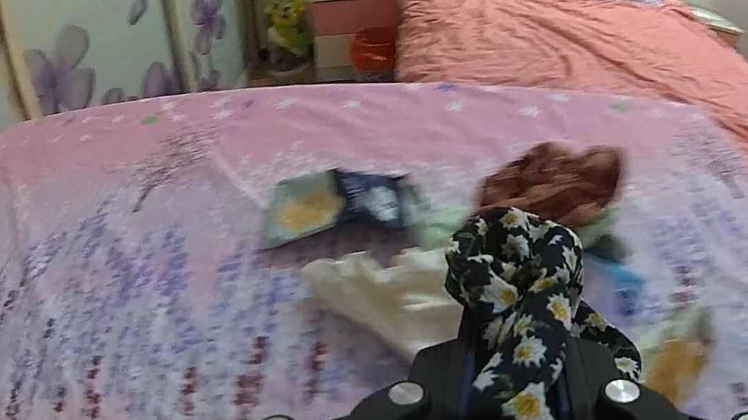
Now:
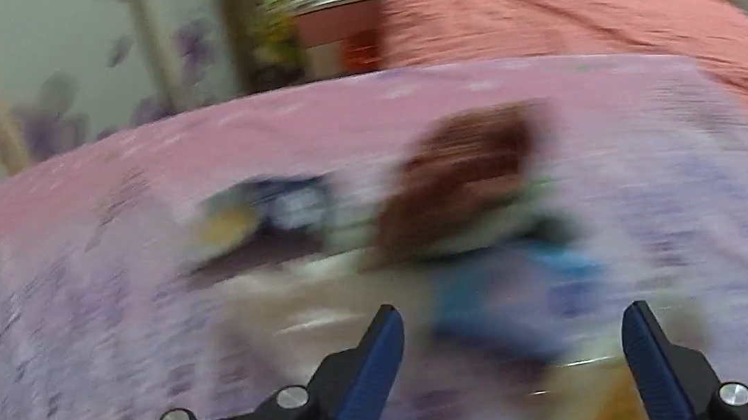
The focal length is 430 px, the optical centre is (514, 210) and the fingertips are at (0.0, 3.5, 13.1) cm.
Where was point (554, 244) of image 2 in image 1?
[610, 258]
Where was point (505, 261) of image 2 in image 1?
[582, 267]
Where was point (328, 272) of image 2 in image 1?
[426, 265]
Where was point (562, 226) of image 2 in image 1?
[618, 244]
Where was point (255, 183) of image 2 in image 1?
[343, 173]
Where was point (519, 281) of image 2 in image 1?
[589, 284]
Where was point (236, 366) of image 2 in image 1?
[315, 342]
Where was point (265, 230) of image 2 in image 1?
[354, 219]
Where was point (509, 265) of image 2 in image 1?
[584, 271]
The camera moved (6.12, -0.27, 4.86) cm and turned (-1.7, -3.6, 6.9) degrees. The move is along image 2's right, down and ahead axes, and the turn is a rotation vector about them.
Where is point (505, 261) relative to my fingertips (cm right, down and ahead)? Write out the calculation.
Match in image 1: (582, 267)
Lens distortion: small
Without the rotation = (582, 267) rotated by (1.7, 3.6, -6.9) degrees = (615, 244)
Parallax in x = 615 - 505 = 110 px
Pixels from centre = 615 - 514 = 101 px
Depth = (focal length * move right - pixels from centre * move ahead) / parallax = (430 * 6.12 - 101 * 4.86) / 110 = (2631.6 - 490.86) / 110 = 2140.74 / 110 = 19.5 cm
Right of the camera = (x - centre x) * depth / focal length = (505 - 514) * 19.5 / 430 = -0.4 cm
Down from the camera = (y - centre y) * depth / focal length = (261 - 210) * 19.5 / 430 = 2.3 cm
From the fingertips = (right, down, depth) - fingertips = (-0.4, 2.3, 19.5) - (0.0, 3.5, 13.1) = (-0.4, -1.2, 6.4) cm
Between the fingers? no
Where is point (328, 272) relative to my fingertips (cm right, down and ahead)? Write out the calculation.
Match in image 1: (426, 265)
Lens distortion: too large to triangulate
Depth ≈ 19.2 cm
Right of the camera ≈ -9.0 cm
Down from the camera ≈ 3.0 cm
From the fingertips = (right, down, depth) - fingertips = (-9.0, 3.0, 19.2) - (0.0, 3.5, 13.1) = (-9.0, -0.5, 6.1) cm
Between the fingers? no
